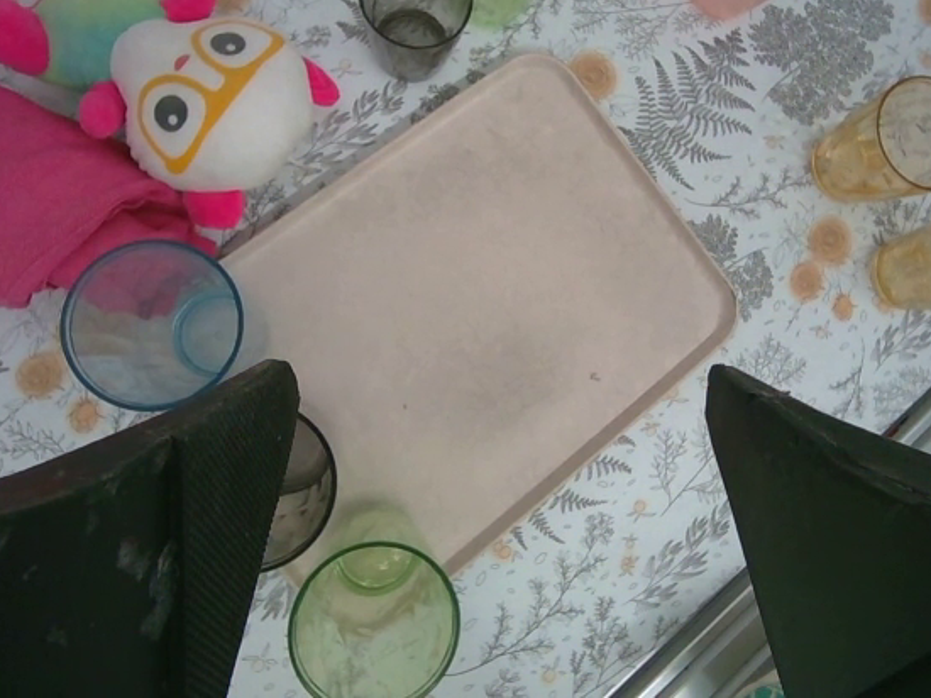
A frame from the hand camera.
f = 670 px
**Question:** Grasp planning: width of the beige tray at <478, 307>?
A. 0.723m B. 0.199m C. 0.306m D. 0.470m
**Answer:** C. 0.306m

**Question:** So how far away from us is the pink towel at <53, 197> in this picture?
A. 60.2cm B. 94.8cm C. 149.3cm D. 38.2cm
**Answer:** D. 38.2cm

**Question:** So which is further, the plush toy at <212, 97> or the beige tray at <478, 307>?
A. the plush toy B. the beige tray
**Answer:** B. the beige tray

